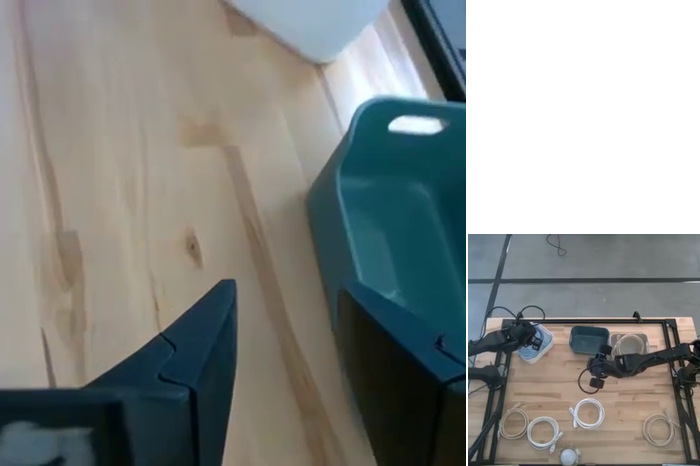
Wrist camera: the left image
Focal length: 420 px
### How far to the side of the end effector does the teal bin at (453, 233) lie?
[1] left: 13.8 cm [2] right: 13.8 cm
[2]

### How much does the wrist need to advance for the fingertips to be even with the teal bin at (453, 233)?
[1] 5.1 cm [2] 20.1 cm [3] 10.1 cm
[2]

